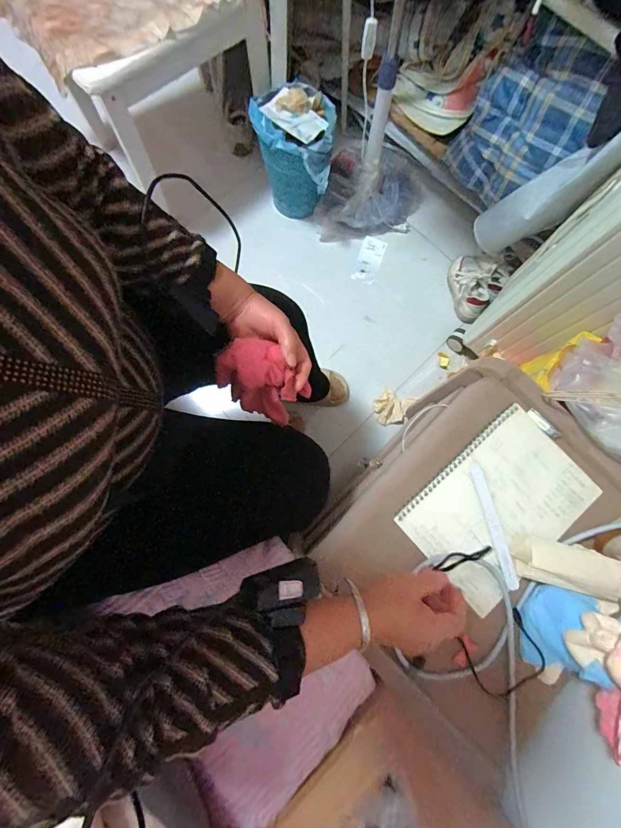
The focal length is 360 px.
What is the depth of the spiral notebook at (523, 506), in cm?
51.0
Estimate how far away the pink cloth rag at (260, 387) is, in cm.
46.6
